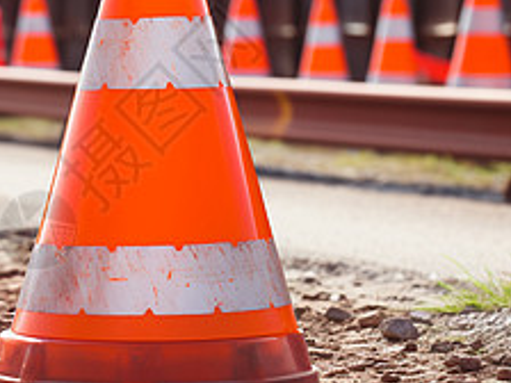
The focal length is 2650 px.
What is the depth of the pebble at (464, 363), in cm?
697.1
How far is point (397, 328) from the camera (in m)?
7.581
